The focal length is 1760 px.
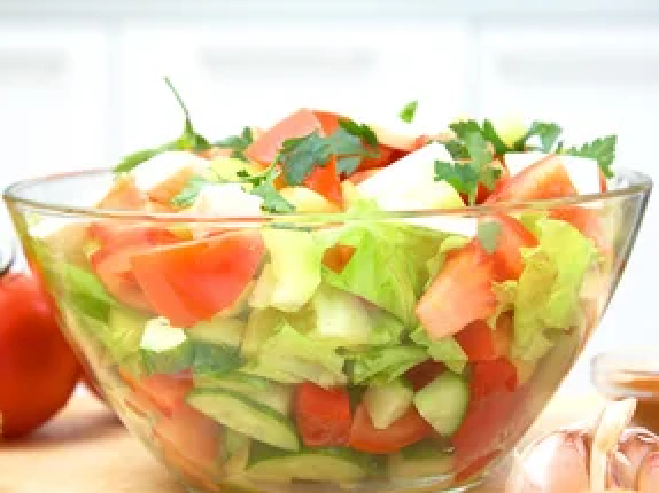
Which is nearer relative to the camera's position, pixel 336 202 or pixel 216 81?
pixel 336 202

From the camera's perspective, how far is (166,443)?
944 millimetres

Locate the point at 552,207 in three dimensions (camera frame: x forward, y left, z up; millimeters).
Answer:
(875, -111, 20)

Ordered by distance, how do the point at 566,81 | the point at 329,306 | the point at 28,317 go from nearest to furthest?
the point at 329,306 → the point at 28,317 → the point at 566,81

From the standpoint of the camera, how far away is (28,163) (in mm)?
3378

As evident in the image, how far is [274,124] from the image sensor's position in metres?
1.01

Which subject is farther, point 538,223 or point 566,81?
point 566,81

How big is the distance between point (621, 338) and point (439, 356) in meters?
2.25

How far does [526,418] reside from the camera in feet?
3.14

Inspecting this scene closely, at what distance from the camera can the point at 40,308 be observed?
1.14 m

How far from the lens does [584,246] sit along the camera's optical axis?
0.90m

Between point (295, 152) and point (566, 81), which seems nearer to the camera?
point (295, 152)

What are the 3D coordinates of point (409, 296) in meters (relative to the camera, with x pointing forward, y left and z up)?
(0.85, -0.04, -0.02)

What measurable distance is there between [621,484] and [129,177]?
319 millimetres

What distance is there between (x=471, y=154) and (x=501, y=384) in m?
0.12

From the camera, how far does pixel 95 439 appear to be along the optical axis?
1.12 meters

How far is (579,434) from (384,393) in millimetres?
107

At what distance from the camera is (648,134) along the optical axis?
3015mm

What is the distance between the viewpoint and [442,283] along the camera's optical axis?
0.85 metres

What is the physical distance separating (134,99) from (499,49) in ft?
2.28

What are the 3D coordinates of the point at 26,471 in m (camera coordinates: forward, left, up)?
(1.03, 0.18, -0.13)

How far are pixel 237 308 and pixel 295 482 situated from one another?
12cm

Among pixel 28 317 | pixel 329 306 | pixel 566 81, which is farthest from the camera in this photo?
pixel 566 81
